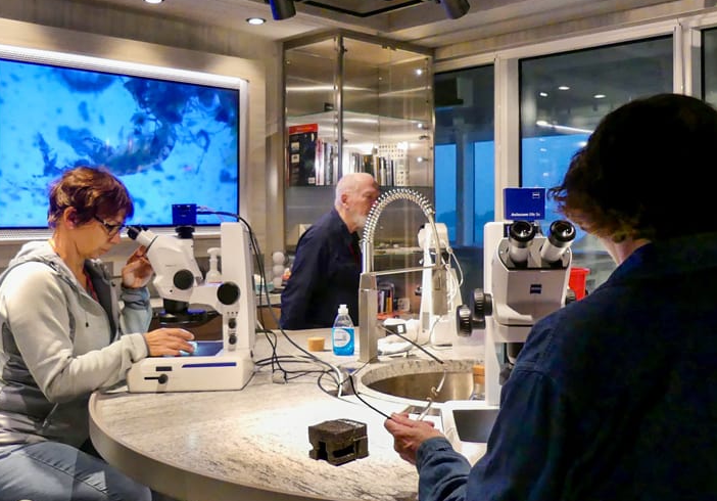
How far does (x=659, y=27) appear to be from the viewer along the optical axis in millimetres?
4445

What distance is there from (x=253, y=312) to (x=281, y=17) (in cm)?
171

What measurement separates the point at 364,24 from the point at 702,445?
14.7ft

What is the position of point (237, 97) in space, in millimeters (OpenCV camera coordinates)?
(-791, -997, 4855)

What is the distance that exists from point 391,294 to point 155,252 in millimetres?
2906

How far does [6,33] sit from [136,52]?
2.42ft

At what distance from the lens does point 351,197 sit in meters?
3.94

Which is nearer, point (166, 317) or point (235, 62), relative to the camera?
point (166, 317)

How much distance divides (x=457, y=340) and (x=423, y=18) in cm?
290

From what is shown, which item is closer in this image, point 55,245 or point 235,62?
point 55,245

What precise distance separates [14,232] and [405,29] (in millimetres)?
2767

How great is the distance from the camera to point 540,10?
459 centimetres

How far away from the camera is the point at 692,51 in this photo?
14.4 feet

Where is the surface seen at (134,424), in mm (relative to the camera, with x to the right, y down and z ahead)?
(-519, 403, 1708)

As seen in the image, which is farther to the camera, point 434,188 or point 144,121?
point 434,188

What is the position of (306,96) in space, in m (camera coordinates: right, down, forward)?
(-0.36, -1.06, 5.14)

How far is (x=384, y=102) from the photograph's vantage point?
17.5ft

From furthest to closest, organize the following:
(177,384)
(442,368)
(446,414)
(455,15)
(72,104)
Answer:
(72,104)
(455,15)
(442,368)
(177,384)
(446,414)

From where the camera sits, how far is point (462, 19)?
4.80 meters

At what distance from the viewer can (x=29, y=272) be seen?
79.6 inches

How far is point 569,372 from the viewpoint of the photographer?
84cm

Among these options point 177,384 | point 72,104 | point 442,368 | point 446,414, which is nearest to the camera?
point 446,414

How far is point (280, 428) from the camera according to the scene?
1.66 m
